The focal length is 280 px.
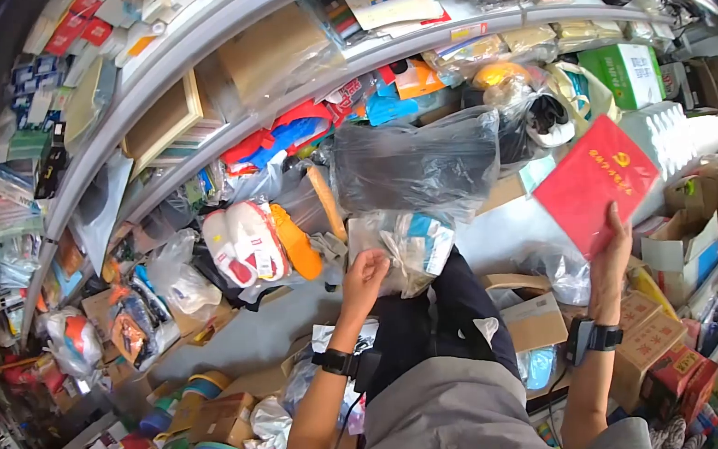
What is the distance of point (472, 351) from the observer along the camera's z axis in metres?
0.434

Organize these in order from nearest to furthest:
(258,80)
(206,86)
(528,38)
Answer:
(258,80), (206,86), (528,38)

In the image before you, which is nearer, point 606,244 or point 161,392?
point 606,244

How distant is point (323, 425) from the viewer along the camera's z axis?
329 millimetres

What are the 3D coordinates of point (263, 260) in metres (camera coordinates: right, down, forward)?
(-0.267, 0.097, 0.757)

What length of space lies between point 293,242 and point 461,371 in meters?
0.602

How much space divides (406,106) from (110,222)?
2.702 ft

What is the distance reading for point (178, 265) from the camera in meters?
0.736

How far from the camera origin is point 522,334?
0.658 metres

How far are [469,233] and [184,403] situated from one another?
5.993 ft

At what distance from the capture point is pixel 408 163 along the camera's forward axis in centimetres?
74.1

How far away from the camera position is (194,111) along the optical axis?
0.390 m

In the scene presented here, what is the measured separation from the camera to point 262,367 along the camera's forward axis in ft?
4.465

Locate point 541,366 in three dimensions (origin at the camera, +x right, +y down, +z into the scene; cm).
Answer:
(59.0, 44.1, 68.6)

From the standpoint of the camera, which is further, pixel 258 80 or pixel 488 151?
pixel 488 151

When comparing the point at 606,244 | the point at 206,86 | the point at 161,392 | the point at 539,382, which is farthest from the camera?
the point at 161,392

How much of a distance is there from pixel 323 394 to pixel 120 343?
86.3cm

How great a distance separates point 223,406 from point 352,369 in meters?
1.106

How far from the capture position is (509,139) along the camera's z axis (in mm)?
686

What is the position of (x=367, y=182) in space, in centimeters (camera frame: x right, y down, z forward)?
(2.6, -12.0, 81.3)

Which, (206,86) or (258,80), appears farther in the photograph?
(206,86)

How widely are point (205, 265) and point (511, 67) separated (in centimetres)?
112.2

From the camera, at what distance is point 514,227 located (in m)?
1.183
